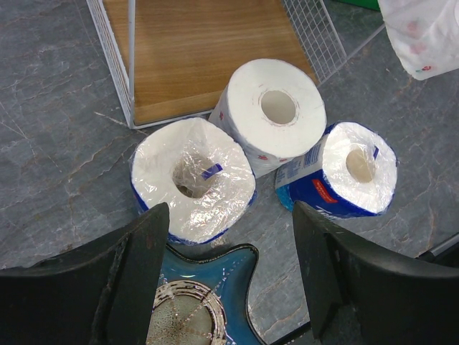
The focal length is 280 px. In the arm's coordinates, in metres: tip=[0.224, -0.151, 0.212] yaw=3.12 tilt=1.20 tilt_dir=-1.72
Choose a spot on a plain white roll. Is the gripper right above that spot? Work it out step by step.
Plain white roll: at (270, 108)
Where the gripper would land: (197, 227)
Error right in the image ~ 0.072 m
Error up in the image ~ 0.124 m
Image right, in the arm's axes = (cos(yaw), sin(yaw)) = (cos(3.12), sin(3.12)) = (-1.000, 0.022)
Image up, in the arm's axes = (-sin(yaw), cos(yaw)) = (-0.022, -1.000)
Move = error right * image right + error up * image up = 0.072 * (-1.000, 0.022) + 0.124 * (-0.022, -1.000) = (-0.075, -0.122) m
Target = tip + move = (0.224, -0.151) + (-0.075, -0.122) = (0.149, -0.273) m
Distance to move = sqrt((-0.075)**2 + (-0.122)**2) = 0.143 m
Lined up (within 0.02 m)? 0.143 >= 0.02, so no
